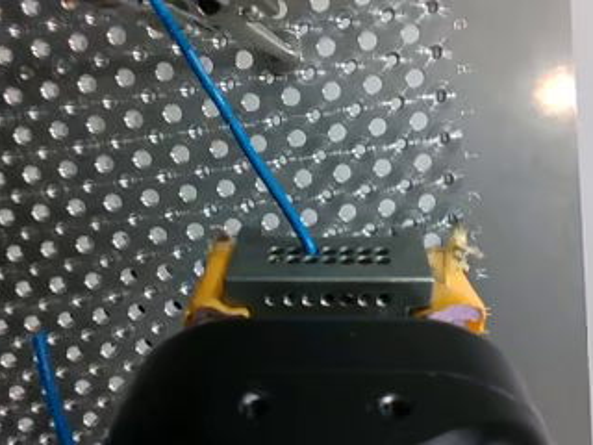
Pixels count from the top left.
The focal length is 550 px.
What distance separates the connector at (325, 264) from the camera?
around 116 millimeters

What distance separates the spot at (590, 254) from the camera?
around 269 millimeters

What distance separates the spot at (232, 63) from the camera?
around 272 millimeters

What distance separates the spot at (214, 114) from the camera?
around 279 millimeters

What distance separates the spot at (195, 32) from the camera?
around 272 millimeters

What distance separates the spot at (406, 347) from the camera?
around 81 millimeters

